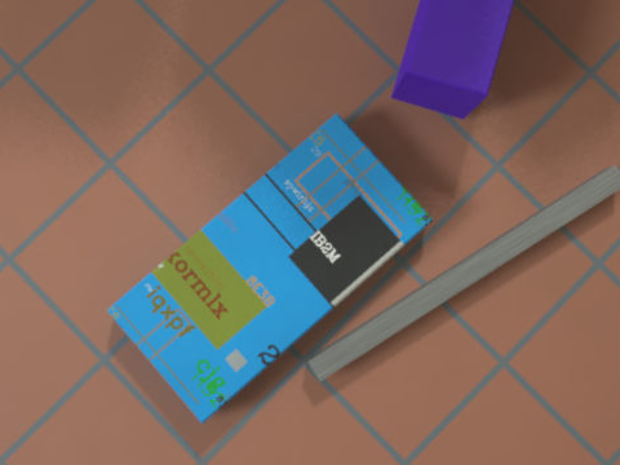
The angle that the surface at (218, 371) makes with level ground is 0°.
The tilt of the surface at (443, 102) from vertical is 0°.
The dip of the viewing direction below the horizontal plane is 83°.
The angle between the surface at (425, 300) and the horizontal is 0°.
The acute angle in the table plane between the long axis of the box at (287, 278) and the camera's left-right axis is 41°.
